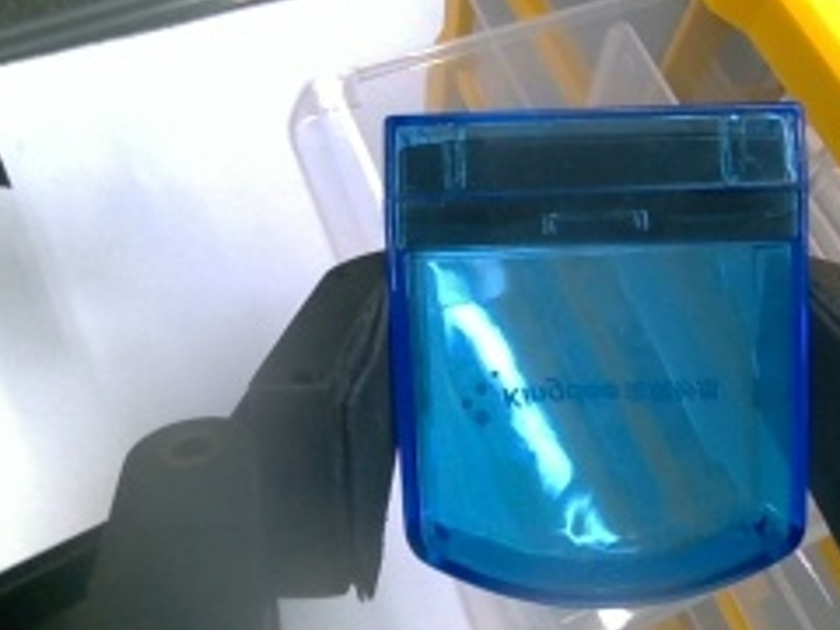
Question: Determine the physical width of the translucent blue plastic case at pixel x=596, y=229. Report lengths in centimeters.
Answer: Probably around 4.5 cm.

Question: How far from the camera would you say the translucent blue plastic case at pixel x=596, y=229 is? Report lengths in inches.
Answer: The translucent blue plastic case at pixel x=596, y=229 sits about 3.3 in away.

